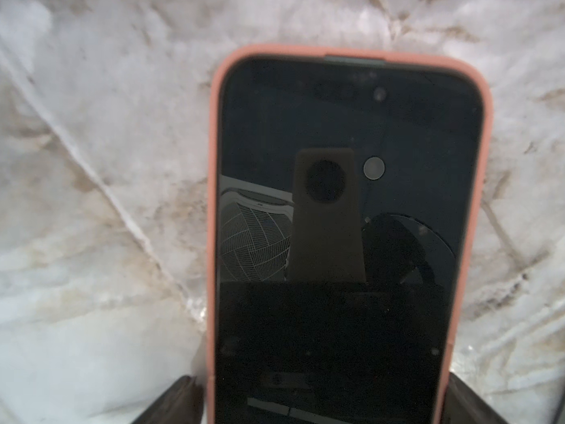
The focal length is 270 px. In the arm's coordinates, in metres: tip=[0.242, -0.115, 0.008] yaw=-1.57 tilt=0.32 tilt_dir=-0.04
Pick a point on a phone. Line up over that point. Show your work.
Phone: pixel (350, 135)
Spot straight below the gripper: (317, 387)
Error right in the picture ≈ 0.009 m
Error up in the picture ≈ 0.076 m
Picture right, in the arm's axes = (cos(yaw), sin(yaw)) = (cos(-1.57), sin(-1.57)) = (0.001, -1.000)
Picture up, in the arm's axes = (-sin(yaw), cos(yaw)) = (1.000, 0.001)
Move = error right × picture right + error up × picture up = 0.009 × (0.001, -1.000) + 0.076 × (1.000, 0.001) = (0.076, -0.009) m
New position = tip + move = (0.242, -0.115) + (0.076, -0.009) = (0.318, -0.124) m
Length of the move = √(0.076² + (-0.009)²) = 0.077 m
Lined up already (within 0.02 m)? 0.077 ≥ 0.02, so no
